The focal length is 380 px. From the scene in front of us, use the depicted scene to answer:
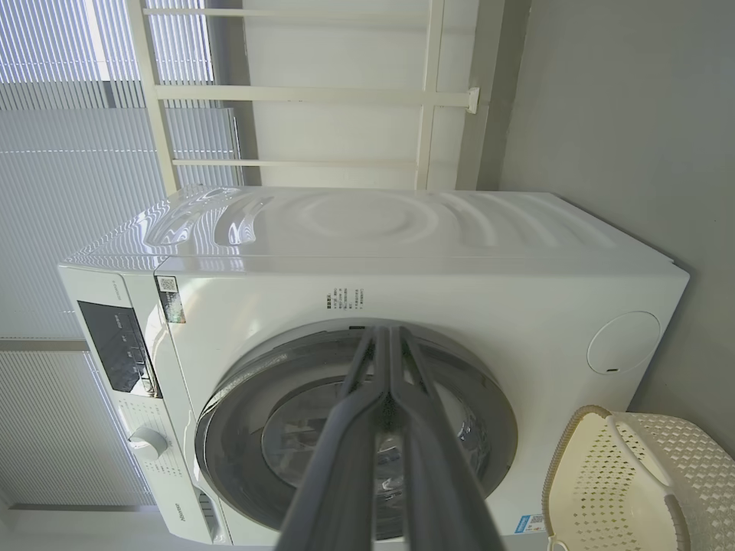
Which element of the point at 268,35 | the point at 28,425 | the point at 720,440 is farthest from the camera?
the point at 28,425

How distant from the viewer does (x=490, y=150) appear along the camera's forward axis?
99.5 cm

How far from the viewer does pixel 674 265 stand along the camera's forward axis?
463mm

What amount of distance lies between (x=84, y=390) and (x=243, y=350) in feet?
5.041

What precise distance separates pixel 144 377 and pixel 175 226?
213mm

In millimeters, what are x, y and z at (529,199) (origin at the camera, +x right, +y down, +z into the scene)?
(289, -135, 660)

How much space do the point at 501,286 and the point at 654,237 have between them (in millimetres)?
281

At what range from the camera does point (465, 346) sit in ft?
1.603

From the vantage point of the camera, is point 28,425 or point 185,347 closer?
point 185,347

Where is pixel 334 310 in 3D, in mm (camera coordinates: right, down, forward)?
(-38, 42, 455)

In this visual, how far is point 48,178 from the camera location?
118.1cm

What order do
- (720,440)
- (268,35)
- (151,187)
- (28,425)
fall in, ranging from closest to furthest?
(720,440) < (268,35) < (151,187) < (28,425)

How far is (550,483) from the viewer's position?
57.7 cm

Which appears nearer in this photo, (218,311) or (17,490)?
(218,311)

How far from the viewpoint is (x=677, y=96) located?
49.1 centimetres

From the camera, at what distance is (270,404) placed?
51.2 centimetres

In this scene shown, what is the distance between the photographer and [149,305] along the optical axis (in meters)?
0.452

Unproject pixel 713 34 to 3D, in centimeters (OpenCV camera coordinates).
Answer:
(42.6, -29.8, 42.8)

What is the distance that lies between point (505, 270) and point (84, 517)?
2.540 meters

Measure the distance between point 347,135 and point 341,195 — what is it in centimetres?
46.4

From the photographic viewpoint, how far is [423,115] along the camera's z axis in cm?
101.5

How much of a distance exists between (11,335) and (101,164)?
84.1 cm
